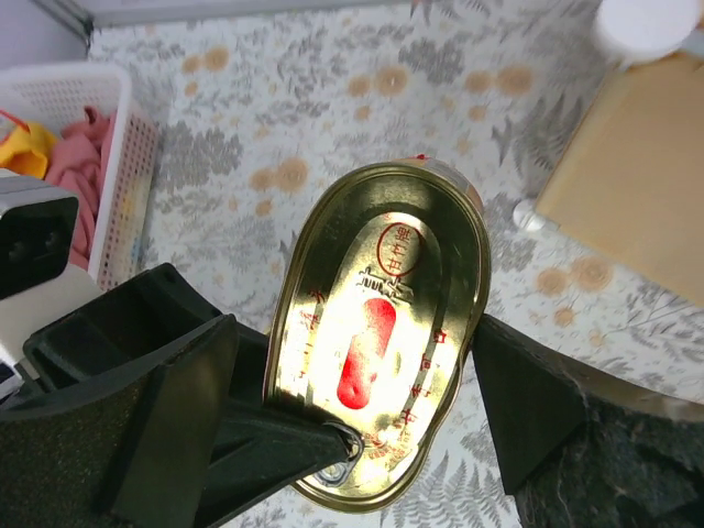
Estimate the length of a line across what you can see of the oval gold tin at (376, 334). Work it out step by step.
Physical span ≈ 7.0 cm
Edges: (279, 303), (463, 363)
Apparent span = √((463 - 279)² + (363 - 303)²) = 194 px
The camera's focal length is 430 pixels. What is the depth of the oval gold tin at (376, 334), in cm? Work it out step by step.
Distance from the camera = focal length × physical span / apparent span = 430 × 7.0 / 194 = 15.5 cm
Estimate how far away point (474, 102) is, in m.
0.51
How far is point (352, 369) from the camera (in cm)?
16.3
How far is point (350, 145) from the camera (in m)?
0.54
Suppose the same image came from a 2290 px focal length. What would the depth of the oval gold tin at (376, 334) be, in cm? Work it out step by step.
Distance from the camera = focal length × physical span / apparent span = 2290 × 7.0 / 194 = 82.6 cm
